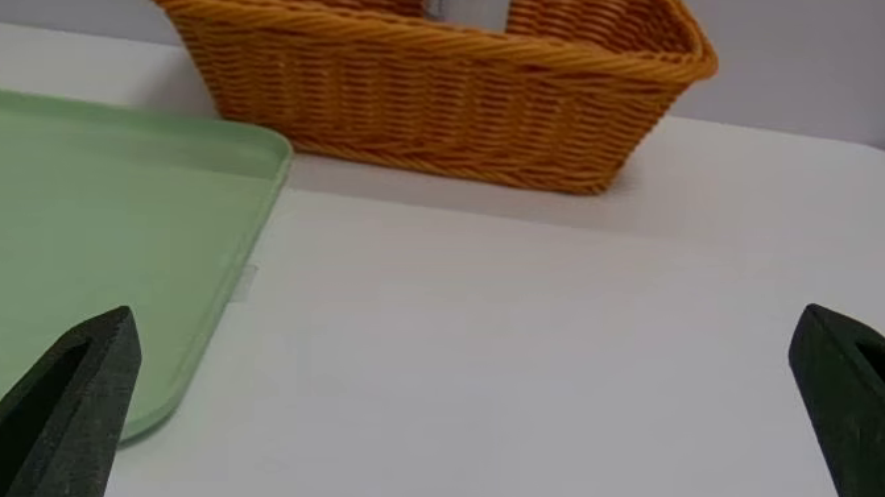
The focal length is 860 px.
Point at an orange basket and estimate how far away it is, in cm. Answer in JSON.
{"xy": [524, 106], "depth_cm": 43.9}
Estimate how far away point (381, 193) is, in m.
0.459
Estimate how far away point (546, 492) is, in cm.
29.1
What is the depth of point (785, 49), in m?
0.583
